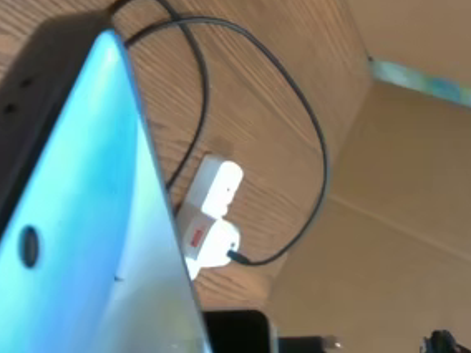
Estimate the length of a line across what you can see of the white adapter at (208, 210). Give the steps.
Physical span ~ 11.2 cm
Endpoints: (206, 266), (211, 155)
Apparent span = sqrt((211 - 206)**2 + (266 - 155)**2) = 111 px
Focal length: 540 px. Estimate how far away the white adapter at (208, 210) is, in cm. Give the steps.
Distance = focal length * physical span / apparent span = 540 * 11.2 / 111 = 54.5 cm
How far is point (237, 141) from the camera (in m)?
0.603
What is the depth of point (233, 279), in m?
0.756
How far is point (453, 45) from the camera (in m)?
0.666
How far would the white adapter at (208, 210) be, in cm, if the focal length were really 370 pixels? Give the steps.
Distance = focal length * physical span / apparent span = 370 * 11.2 / 111 = 37.3 cm
